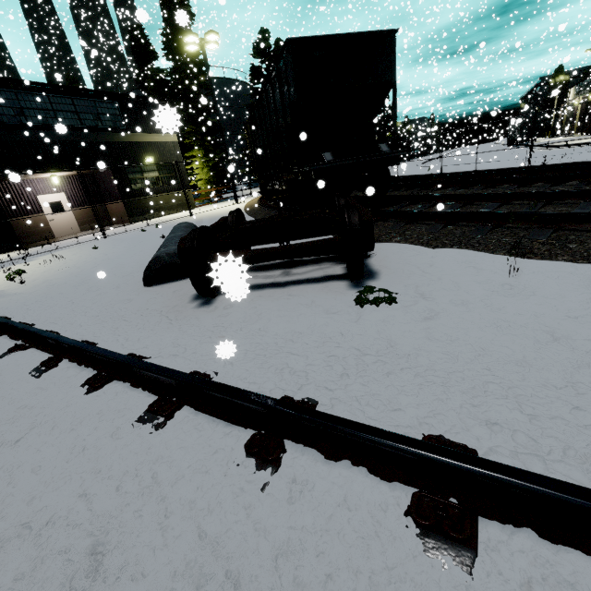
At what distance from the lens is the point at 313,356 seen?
2.42 metres

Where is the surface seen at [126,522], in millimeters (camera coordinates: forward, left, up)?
(1354, 776, -1038)

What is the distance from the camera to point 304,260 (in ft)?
17.3

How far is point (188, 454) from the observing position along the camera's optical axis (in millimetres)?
1629

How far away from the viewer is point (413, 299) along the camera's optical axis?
3.22 metres

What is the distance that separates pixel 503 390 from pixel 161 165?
2503cm

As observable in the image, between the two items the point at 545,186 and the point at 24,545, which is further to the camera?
the point at 545,186

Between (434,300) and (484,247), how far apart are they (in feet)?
6.41

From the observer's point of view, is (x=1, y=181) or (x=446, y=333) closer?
(x=446, y=333)

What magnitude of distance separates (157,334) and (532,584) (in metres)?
3.20

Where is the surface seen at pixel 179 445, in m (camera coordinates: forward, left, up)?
(1.71, 0.67, -0.87)

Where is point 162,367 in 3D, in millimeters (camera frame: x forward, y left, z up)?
(2137, 958, -524)

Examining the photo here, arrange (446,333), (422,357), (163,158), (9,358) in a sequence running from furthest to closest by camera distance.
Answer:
(163,158), (9,358), (446,333), (422,357)

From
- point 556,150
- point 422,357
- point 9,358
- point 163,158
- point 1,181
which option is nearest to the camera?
point 422,357

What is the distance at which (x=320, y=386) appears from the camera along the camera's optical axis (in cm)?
198

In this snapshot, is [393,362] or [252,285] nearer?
[393,362]

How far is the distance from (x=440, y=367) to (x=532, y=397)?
0.53 meters

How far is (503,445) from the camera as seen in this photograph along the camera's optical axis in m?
1.42

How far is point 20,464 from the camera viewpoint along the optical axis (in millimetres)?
1763

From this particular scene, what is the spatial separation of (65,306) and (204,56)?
68.2ft

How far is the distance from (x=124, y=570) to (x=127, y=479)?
45cm

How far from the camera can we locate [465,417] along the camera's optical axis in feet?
5.25

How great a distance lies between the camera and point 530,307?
2.71 m
